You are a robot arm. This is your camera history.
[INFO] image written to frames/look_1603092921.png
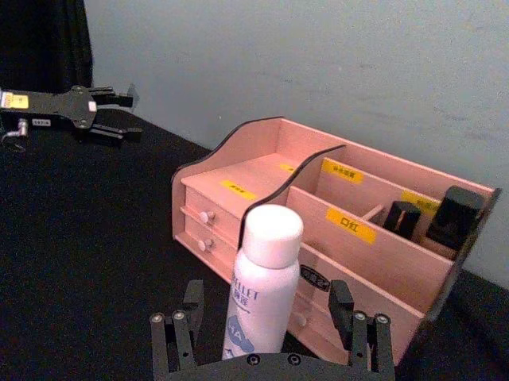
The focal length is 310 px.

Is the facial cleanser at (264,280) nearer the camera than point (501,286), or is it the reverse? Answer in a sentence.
That's the facial cleanser at (264,280).

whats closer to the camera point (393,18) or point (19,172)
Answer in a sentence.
Point (393,18) is closer.

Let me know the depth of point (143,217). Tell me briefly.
Somewhere near 42.8 cm.

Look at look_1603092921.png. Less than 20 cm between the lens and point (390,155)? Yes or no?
No

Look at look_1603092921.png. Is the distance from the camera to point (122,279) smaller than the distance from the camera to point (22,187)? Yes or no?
Yes

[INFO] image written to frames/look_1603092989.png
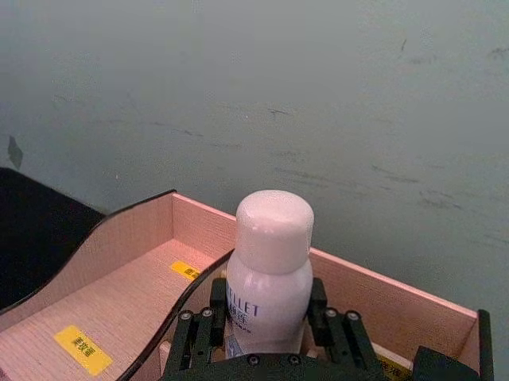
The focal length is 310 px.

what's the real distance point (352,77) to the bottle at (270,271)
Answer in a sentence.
I get 20.7 cm.

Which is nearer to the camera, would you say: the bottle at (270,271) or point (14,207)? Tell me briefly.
The bottle at (270,271), it seems.

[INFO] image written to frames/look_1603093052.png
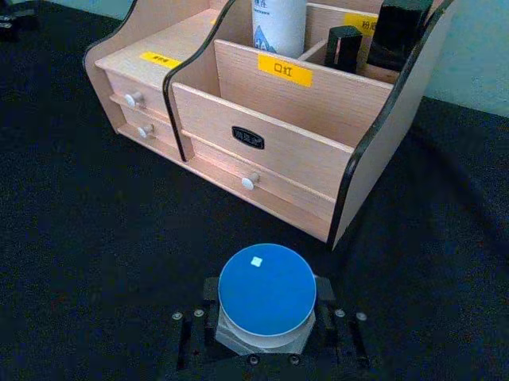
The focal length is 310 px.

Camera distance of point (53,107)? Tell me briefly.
Around 40.9 cm.

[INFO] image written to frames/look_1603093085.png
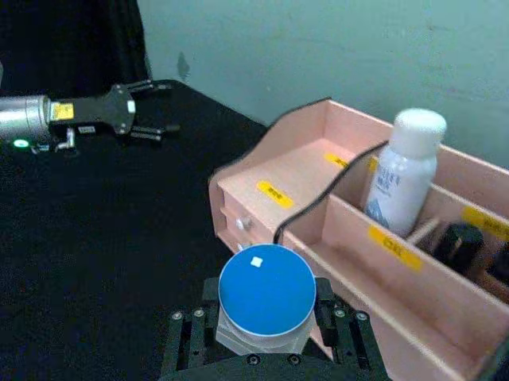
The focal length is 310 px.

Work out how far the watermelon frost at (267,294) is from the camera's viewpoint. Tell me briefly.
Looks like 14.6 cm.

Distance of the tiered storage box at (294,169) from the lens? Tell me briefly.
Estimated at 37.0 cm.

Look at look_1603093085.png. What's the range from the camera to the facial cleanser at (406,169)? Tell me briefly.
About 23.9 cm.

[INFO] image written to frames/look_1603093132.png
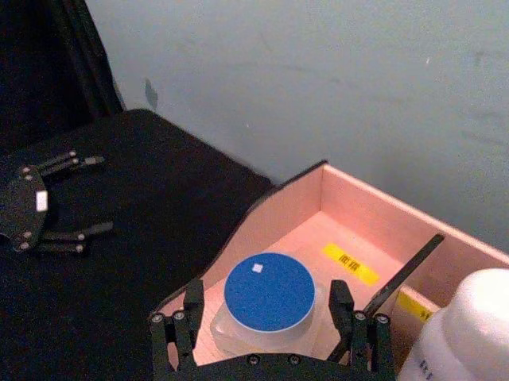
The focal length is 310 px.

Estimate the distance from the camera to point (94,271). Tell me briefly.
38.2 cm from the camera.

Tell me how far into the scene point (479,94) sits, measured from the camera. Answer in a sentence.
It's roughly 22.7 cm from the lens.

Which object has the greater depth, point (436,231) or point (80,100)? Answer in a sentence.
Point (80,100) is farther.

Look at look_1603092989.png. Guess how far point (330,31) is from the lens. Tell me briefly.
Roughly 26.6 cm.

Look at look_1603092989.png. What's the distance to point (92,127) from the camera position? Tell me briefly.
Roughly 49.1 cm.

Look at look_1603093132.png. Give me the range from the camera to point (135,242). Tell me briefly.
About 41.2 cm.

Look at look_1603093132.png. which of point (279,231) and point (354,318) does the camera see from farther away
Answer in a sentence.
That's point (279,231).

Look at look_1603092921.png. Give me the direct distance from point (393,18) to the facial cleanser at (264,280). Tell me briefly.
Roughly 38.3 cm.

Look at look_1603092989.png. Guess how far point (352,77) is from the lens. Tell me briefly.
Depth: 26.9 cm.

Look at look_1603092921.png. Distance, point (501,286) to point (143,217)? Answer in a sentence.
They're about 48.0 cm apart.

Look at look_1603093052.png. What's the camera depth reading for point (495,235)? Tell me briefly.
24.2 cm.

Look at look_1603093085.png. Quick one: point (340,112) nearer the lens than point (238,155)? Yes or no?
Yes

